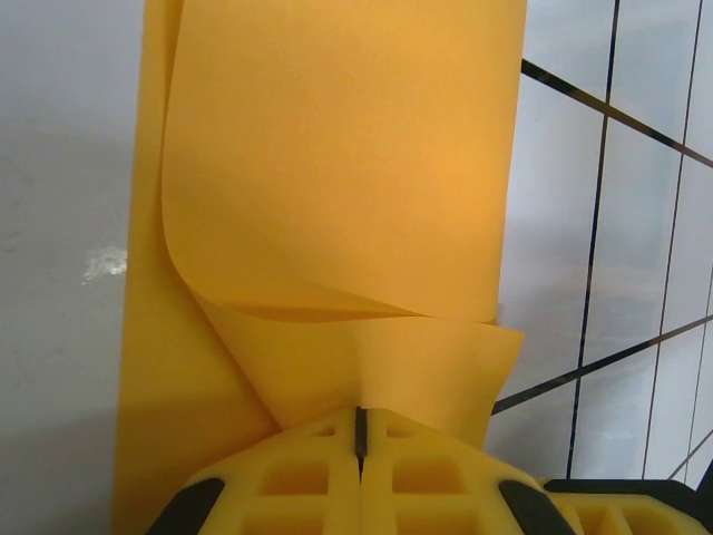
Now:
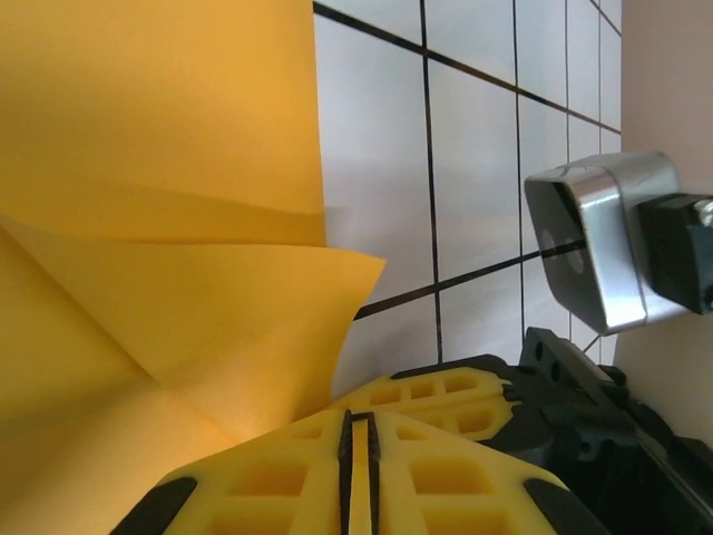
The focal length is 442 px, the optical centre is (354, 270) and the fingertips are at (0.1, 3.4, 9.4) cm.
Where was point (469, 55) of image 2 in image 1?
[643, 112]
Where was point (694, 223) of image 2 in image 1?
out of view
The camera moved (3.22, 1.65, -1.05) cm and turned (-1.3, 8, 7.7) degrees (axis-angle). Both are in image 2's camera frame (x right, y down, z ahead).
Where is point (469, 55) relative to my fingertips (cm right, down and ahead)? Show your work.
Same point in image 1: (643, 112)
Lens distortion: small
With the camera's turn undone = (643, 112) rotated by (1.3, -8, -7.7) degrees = (542, 81)
Disparity in x = 542 - 469 = 73 px
Pixels from centre = 542 - 354 = 188 px
Depth = (focal length * move right - pixels from centre * move ahead) / disparity = (442 * 3.22 - 188 * (-1.05)) / 73 = (1423.24 - (-197.4)) / 73 = 1620.64 / 73 = 22.2 cm
Right of the camera = (x - centre x) * depth / focal length = (469 - 354) * 22.2 / 442 = 5.8 cm
Down from the camera = (y - centre y) * depth / focal length = (55 - 270) * 22.2 / 442 = -10.8 cm
From the fingertips = (right, down, depth) - fingertips = (5.8, -10.8, 22.2) - (0.1, 3.4, 9.4) = (5.7, -14.2, 12.8) cm
Would closing now pinch that exact spot? no
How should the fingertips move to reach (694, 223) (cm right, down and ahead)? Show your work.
Same point in image 1: out of view, so can't triangulate
Estimated depth ≈ 8.8 cm
Right of the camera = (x - centre x) * depth / focal length = (694 - 354) * 8.8 / 442 = 6.8 cm
Down from the camera = (y - centre y) * depth / focal length = (223 - 270) * 8.8 / 442 = -0.9 cm
From the fingertips = (right, down, depth) - fingertips = (6.8, -0.9, 8.8) - (0.1, 3.4, 9.4) = (6.7, -4.3, -0.6) cm
Would closing now pinch that exact spot? no
